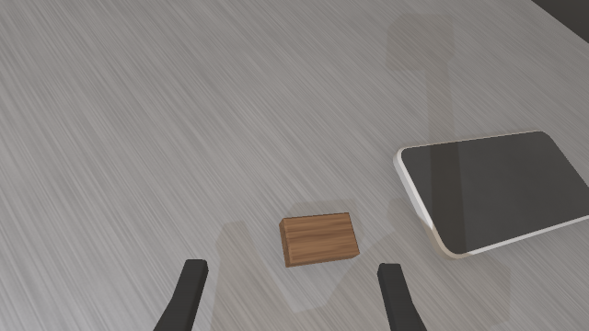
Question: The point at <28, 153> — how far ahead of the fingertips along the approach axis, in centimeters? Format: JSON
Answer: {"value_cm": 4.2}

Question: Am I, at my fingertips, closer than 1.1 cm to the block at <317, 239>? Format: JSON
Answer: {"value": false}

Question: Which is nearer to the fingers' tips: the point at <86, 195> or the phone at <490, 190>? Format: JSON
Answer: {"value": "point at <86, 195>"}

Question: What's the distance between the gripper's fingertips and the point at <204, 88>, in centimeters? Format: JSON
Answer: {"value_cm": 12.4}

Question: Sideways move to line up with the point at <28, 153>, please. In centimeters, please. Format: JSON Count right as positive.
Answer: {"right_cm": -12.6}

